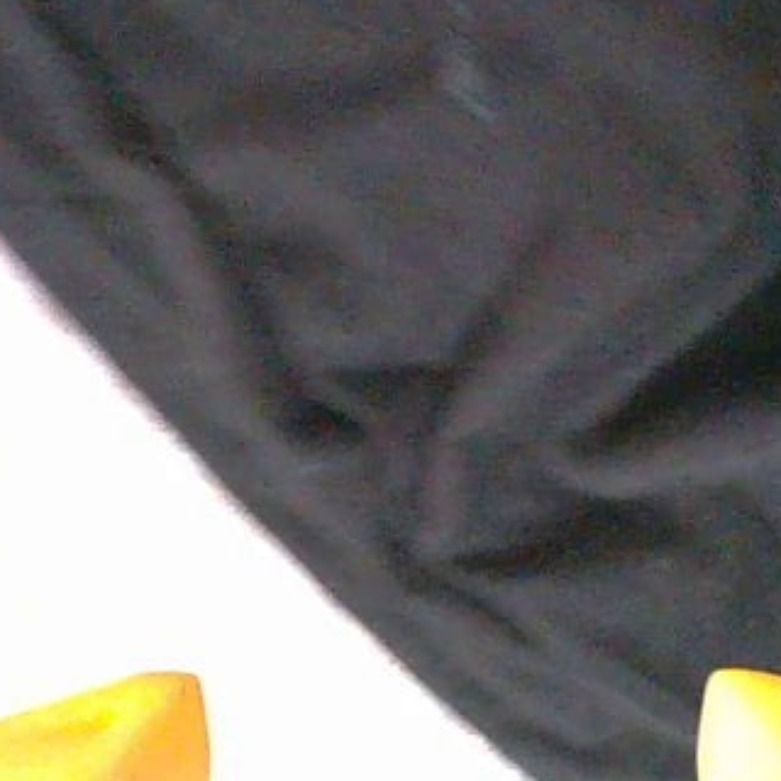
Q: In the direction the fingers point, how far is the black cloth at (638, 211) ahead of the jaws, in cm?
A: 9.6 cm.
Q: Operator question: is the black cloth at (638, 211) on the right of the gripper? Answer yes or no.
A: Yes.
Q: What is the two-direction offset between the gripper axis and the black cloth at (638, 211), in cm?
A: 3.3 cm right, 2.1 cm up.
